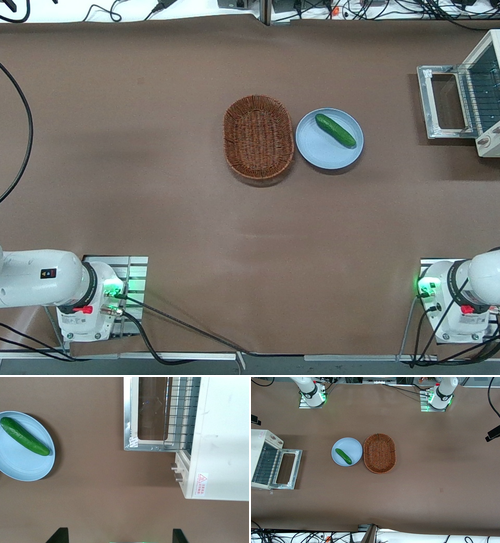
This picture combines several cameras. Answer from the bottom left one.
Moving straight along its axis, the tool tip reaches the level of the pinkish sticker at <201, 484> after 22 cm.
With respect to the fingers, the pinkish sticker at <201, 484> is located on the right.
